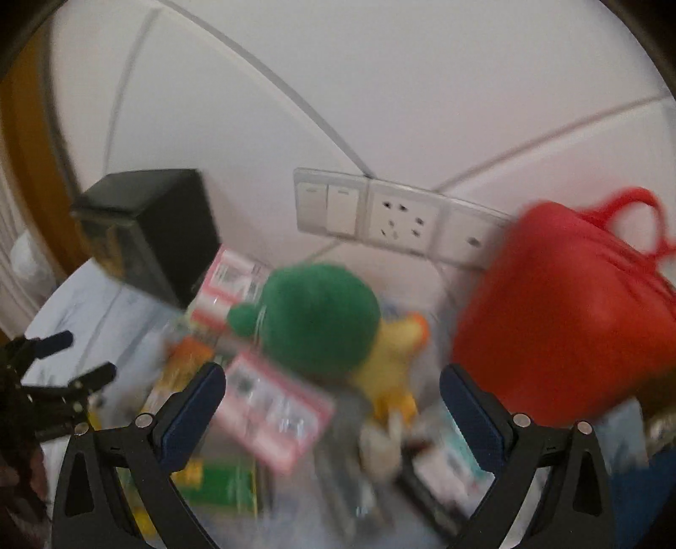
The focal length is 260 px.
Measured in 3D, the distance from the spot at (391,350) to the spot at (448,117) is 22 centimetres.
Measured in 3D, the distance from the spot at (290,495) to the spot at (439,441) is 15 centimetres.
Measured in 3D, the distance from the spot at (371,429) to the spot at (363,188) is 23 centimetres.
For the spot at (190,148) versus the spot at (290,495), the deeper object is the spot at (190,148).
